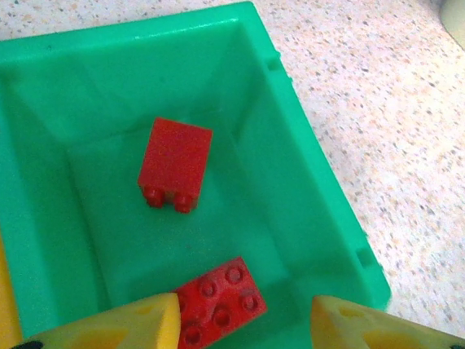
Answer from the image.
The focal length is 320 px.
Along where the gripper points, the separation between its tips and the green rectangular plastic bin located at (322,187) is 0.049 metres.
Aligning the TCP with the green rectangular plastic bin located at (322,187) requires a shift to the right.
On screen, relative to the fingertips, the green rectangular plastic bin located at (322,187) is higher.
